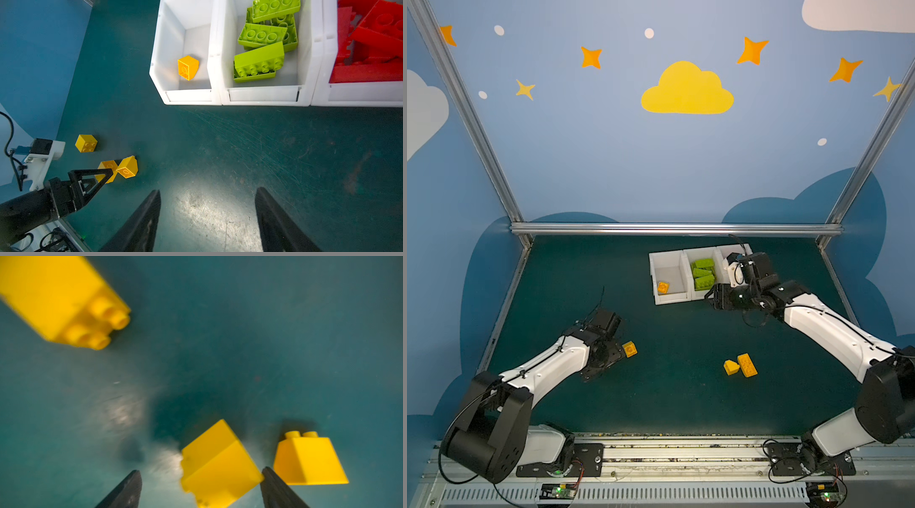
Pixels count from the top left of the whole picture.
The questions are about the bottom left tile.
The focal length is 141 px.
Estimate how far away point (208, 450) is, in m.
0.087
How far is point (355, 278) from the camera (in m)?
0.097
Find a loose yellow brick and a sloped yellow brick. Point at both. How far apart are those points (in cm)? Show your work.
Loose yellow brick: at (220, 465), depth ≈ 8.0 cm
Sloped yellow brick: at (309, 461), depth ≈ 9.7 cm
Difference in the image plane ≈ 6.5 cm
Depth difference = 9.7 - 8.0 = 1.7 cm
Straight-line distance = √(difference in the image plane² + depth difference²) = √(6.5² + 1.7²) = 6.7 cm
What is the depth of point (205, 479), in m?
0.080
